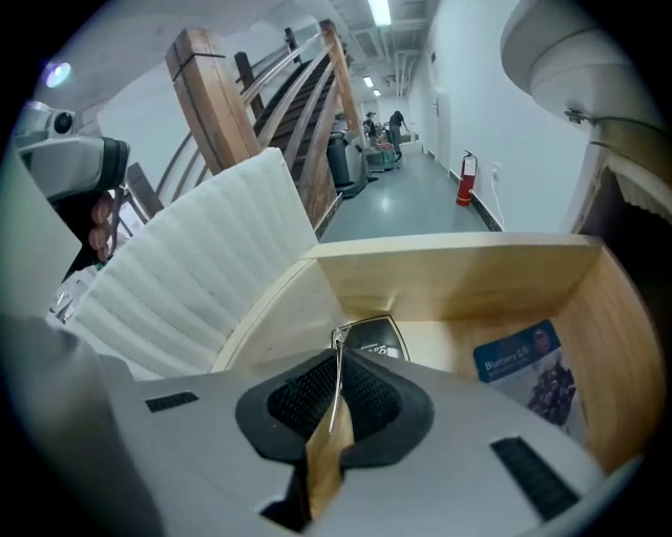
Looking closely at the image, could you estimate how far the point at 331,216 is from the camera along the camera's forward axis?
4.989ft

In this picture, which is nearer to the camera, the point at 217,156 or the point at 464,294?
the point at 464,294

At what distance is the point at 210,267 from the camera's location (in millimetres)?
67

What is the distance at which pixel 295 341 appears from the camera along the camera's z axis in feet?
0.36

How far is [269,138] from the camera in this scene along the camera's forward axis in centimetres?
58.1

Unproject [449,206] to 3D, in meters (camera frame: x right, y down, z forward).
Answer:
(1.045, -0.627, 1.290)

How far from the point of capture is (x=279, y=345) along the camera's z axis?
9.8cm

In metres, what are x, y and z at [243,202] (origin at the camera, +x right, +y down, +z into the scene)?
(-0.052, -0.036, 0.072)

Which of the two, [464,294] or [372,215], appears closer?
[464,294]

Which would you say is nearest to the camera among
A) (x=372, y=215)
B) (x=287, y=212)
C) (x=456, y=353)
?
(x=287, y=212)

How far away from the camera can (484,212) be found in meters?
0.99

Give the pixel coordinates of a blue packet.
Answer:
(523,369)

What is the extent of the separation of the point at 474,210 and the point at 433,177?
3.330 ft

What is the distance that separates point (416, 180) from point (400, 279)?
2374mm

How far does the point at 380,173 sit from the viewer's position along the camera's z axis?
7.672ft

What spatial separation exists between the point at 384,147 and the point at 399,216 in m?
1.69

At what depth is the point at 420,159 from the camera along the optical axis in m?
2.69

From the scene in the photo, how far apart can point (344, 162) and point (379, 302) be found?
1.82 m
